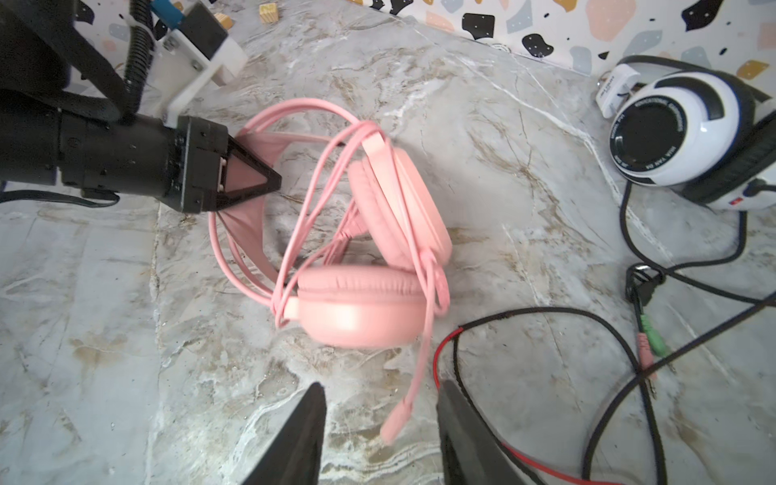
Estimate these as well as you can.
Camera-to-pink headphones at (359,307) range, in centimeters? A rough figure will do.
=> 17 cm.
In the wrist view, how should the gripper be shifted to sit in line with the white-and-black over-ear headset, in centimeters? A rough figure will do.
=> 27 cm right / 6 cm up.
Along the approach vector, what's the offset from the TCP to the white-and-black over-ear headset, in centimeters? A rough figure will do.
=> 19 cm.
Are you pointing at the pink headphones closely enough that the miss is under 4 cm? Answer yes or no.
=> Yes.
